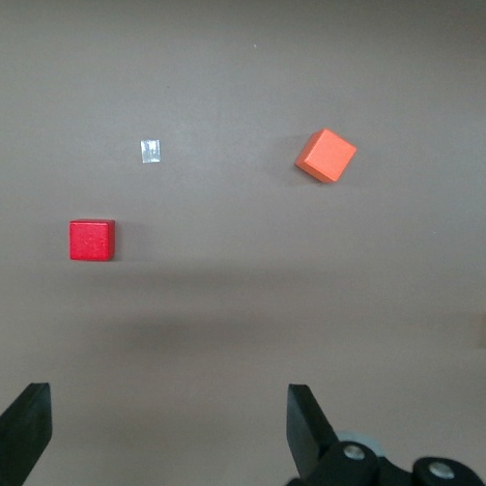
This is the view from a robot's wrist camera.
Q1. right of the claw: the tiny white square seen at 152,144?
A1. No.

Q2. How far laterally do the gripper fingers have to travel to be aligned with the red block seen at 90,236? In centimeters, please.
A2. Left 12.2 centimeters.

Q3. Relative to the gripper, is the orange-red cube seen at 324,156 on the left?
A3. No.

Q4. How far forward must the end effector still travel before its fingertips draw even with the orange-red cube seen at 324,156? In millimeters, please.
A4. ~350 millimeters.

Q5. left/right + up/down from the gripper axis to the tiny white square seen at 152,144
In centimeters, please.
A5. Left 4.8 centimeters, then up 15.9 centimeters.

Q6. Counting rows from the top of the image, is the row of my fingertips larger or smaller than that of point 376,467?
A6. Smaller.

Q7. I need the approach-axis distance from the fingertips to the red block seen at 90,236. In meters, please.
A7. ~0.341 meters.

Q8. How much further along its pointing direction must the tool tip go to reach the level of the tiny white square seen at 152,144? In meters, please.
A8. ~0.391 meters.

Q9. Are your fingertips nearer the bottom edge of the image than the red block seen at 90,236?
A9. Yes.

